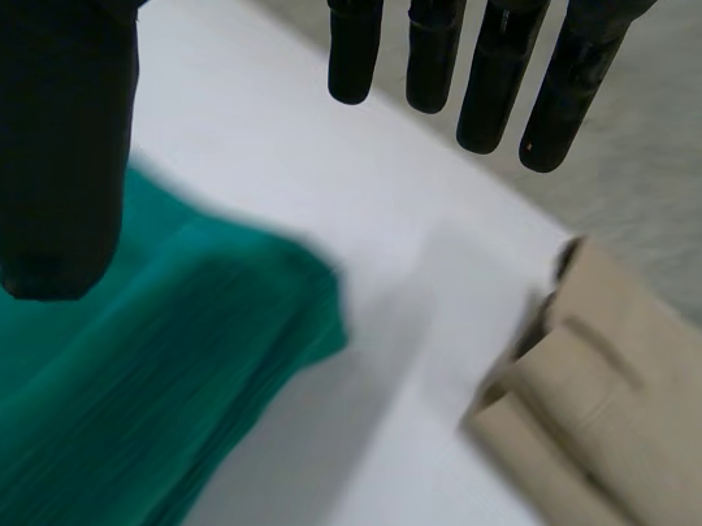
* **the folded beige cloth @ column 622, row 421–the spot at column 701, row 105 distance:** 43.5 centimeters.
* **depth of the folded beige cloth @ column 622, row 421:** 22.5 centimeters.
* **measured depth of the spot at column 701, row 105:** 51.1 centimeters.
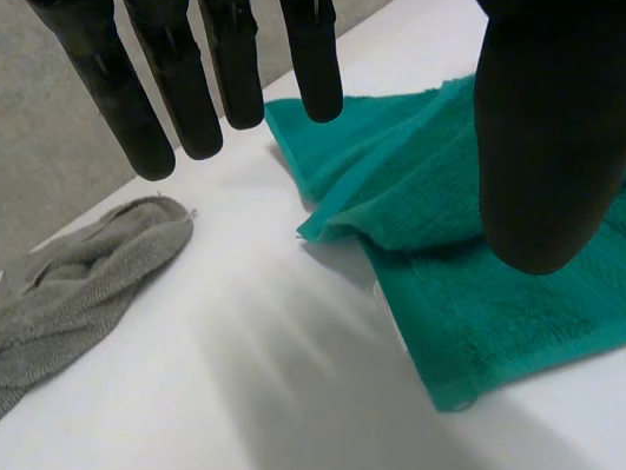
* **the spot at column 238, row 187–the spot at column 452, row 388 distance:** 30.7 centimeters.
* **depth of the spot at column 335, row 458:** 18.5 centimeters.
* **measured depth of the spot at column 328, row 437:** 19.3 centimeters.
